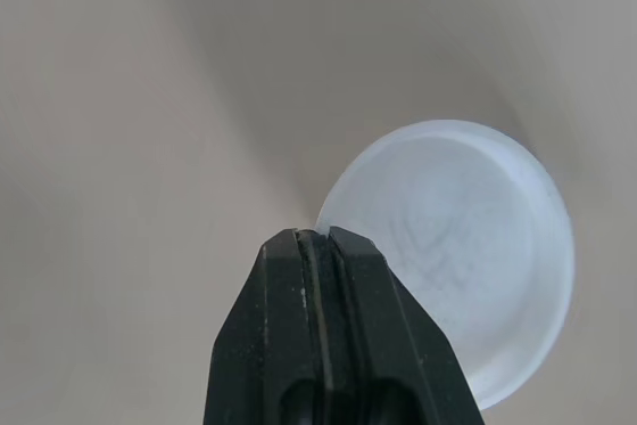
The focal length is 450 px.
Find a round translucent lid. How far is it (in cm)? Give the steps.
Pixel: (454, 250)
Edges: (376, 140), (557, 336)
Apparent span = sqrt((557 - 376)^2 + (336 - 140)^2) = 267 px
Real span: about 7.2 cm
Distance from the camera = focal length * real span / apparent span = 450 * 7.2 / 267 = 12.1 cm
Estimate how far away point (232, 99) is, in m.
0.12
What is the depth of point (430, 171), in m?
0.11
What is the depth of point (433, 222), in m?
0.12
